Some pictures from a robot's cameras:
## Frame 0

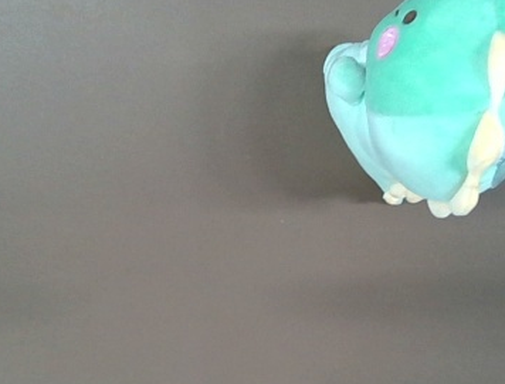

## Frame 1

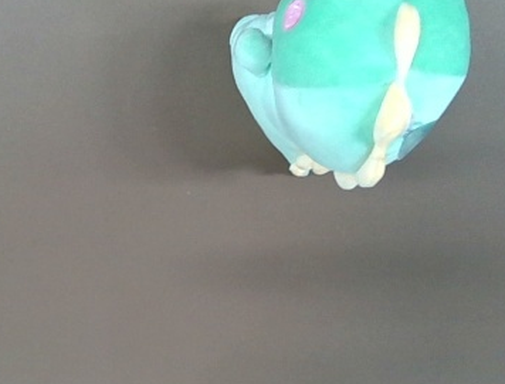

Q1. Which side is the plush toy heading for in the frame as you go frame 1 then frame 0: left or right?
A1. right

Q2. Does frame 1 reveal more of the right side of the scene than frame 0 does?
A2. yes

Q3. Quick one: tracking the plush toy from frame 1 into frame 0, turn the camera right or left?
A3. right

